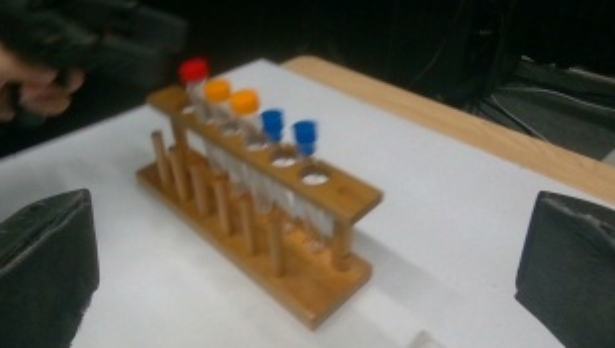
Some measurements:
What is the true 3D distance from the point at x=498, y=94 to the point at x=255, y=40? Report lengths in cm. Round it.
about 105 centimeters
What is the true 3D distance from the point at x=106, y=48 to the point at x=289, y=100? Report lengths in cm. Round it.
about 32 centimeters
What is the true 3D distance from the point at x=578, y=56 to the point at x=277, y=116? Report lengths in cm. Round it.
about 213 centimeters
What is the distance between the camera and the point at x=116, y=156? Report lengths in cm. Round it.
about 47 centimeters
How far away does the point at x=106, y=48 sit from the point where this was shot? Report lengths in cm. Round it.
about 26 centimeters
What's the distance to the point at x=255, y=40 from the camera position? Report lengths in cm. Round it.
about 157 centimeters
